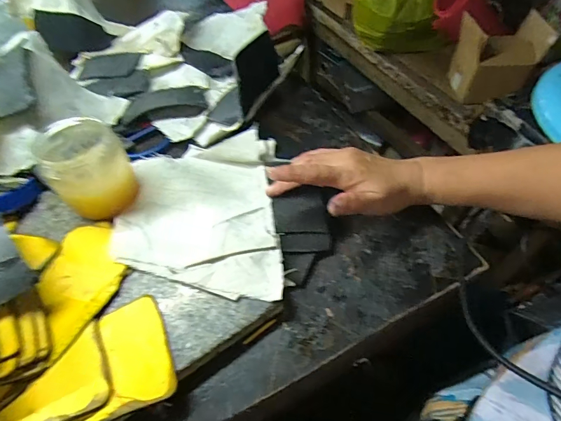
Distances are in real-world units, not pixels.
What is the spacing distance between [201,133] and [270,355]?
0.302 metres

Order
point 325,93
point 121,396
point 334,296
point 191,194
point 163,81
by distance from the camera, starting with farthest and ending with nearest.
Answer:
1. point 325,93
2. point 163,81
3. point 191,194
4. point 334,296
5. point 121,396

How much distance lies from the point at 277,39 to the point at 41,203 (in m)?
0.971

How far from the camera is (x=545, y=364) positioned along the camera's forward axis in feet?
0.804

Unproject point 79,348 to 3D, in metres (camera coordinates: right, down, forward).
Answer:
(-0.164, 0.113, 0.296)

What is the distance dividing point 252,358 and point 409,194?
0.695ft

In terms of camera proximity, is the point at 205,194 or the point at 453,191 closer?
the point at 453,191

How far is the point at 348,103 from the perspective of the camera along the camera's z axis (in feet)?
4.220

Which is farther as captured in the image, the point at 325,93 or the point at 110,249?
the point at 325,93

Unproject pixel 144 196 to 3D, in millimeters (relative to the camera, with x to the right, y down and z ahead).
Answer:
(-146, -15, 387)

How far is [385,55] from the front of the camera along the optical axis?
3.470 ft

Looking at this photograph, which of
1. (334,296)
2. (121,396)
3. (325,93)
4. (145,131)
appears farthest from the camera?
(325,93)

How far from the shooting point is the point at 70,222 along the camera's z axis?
386 mm

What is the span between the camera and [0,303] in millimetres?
285

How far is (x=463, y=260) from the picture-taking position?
352 millimetres

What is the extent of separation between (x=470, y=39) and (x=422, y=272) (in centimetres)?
71.6

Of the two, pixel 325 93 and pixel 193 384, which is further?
pixel 325 93

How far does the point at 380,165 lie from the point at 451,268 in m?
0.120

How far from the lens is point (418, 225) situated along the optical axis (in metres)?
0.379

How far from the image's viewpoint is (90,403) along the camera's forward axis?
269 mm

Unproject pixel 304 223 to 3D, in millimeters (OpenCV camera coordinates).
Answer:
(25, 13, 366)

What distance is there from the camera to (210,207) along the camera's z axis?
1.264 ft
